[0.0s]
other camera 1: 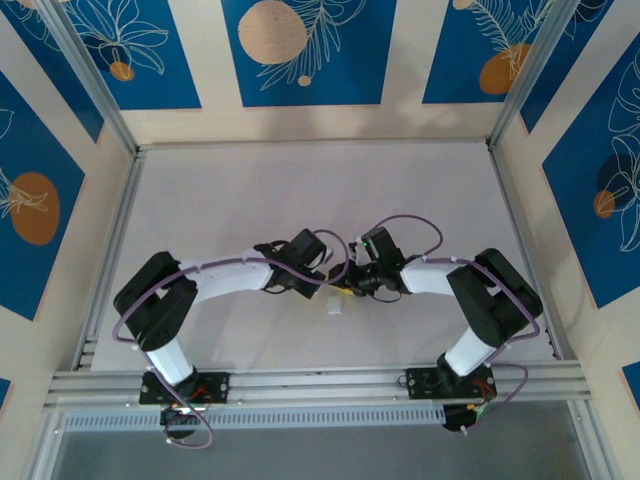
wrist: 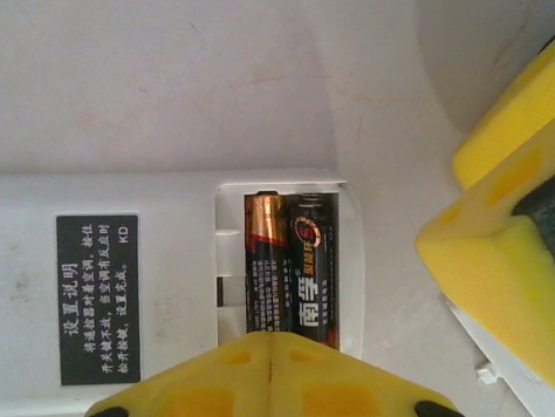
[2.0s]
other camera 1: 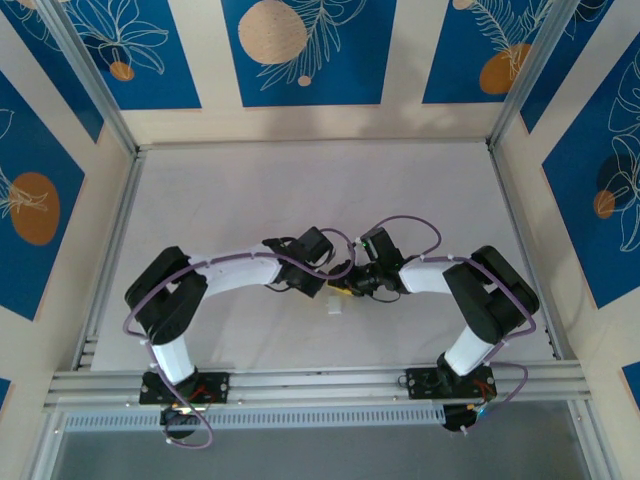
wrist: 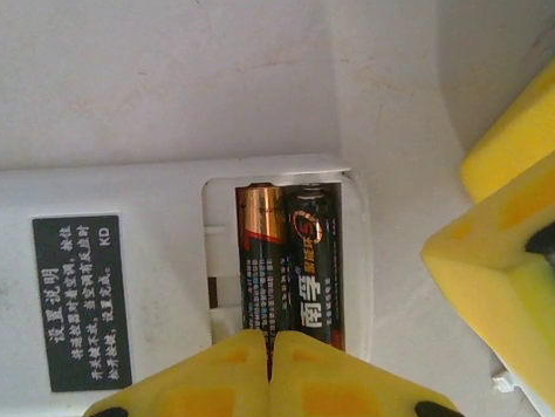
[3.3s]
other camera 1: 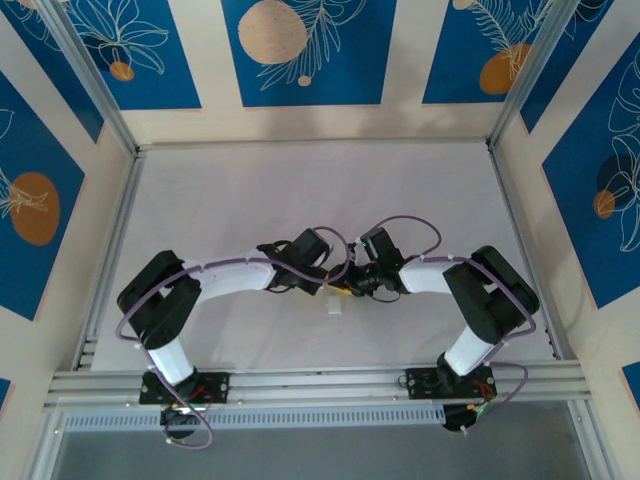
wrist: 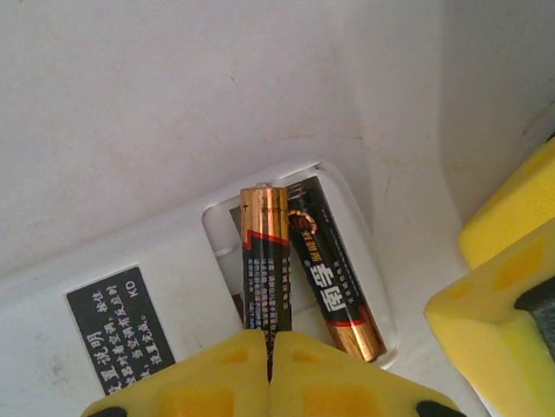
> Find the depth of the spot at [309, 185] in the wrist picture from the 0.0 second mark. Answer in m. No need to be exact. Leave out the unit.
0.11
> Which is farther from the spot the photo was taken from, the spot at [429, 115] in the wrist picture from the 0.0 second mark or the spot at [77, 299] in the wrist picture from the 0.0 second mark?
spot at [429, 115] in the wrist picture from the 0.0 second mark
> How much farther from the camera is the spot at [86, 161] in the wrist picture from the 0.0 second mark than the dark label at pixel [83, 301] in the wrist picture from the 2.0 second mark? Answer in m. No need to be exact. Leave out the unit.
0.02
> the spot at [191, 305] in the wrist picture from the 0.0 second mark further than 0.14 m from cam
no
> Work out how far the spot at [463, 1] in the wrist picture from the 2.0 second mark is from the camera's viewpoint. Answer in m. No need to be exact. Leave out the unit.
0.11
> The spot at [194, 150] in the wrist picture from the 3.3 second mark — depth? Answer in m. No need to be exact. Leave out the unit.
0.12
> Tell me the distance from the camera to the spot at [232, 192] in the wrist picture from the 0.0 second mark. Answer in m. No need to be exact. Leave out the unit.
0.10
